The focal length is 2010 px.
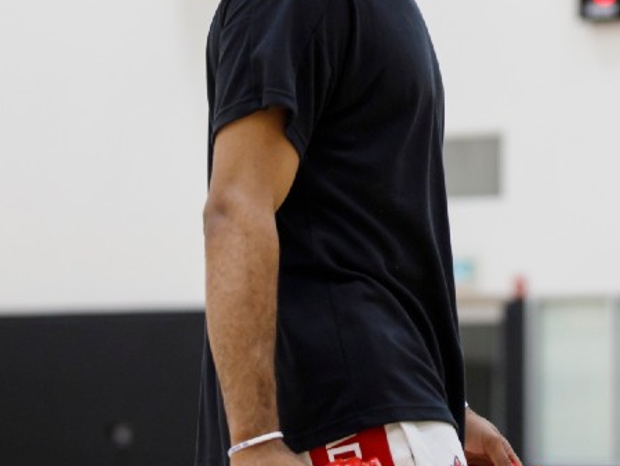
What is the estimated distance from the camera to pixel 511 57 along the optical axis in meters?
17.3

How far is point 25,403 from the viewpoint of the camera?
19.5 meters

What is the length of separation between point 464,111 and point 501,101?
1.22 feet

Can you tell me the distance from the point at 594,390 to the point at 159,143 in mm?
4728

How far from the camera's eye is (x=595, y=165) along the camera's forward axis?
16.9 m

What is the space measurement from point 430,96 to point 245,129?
35 centimetres

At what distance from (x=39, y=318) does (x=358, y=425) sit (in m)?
16.9

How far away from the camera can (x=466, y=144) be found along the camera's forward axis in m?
17.6

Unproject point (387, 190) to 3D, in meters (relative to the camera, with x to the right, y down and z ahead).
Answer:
(0.11, -0.06, 2.83)

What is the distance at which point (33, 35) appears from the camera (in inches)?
772

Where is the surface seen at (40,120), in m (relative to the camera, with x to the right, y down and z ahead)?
(-2.61, -1.08, 19.53)

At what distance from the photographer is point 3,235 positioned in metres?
19.6

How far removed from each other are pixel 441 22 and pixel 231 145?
15096mm

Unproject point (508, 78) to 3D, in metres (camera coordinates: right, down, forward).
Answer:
(1.71, -1.33, 17.27)

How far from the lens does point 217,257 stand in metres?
2.65

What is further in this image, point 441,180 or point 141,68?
point 141,68

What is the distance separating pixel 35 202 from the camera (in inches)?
768

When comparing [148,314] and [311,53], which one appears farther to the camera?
[148,314]

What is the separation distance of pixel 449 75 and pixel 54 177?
425 centimetres

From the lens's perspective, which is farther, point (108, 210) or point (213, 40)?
point (108, 210)

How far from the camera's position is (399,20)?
2.87m
